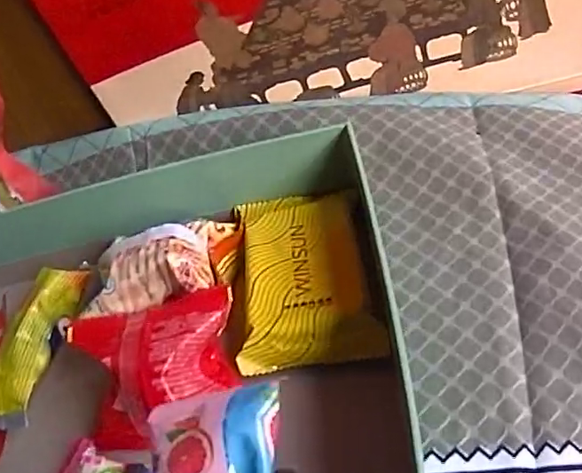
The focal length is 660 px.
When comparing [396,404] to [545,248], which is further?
[545,248]

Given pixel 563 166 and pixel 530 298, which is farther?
pixel 563 166

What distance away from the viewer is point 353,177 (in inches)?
14.13

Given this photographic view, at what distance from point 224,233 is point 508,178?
0.540 feet

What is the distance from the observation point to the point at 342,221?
34.7cm

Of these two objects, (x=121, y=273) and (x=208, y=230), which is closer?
(x=121, y=273)

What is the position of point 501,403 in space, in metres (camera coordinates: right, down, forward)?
(0.093, 0.070, 0.272)

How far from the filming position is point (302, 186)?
1.230 feet

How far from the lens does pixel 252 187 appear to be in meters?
0.38

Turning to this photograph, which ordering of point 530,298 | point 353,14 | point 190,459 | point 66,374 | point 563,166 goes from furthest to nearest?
point 353,14 > point 563,166 > point 66,374 > point 530,298 > point 190,459

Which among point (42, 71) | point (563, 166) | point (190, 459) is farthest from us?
point (42, 71)

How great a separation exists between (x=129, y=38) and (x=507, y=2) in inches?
9.96

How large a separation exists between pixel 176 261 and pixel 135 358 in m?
0.05

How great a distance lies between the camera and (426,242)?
0.35 m

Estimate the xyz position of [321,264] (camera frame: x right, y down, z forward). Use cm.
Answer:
(1.5, 1.3, 32.7)

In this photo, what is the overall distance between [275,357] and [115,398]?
7.9 centimetres

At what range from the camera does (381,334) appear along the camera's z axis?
0.967 feet

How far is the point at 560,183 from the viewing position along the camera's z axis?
1.192 feet

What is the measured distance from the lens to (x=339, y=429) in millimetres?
280

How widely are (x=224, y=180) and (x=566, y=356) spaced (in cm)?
20.4

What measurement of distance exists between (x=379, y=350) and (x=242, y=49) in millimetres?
234

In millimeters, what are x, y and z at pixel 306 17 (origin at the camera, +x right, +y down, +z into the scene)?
(13, -144, 417)

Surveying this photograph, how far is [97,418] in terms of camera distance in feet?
1.02
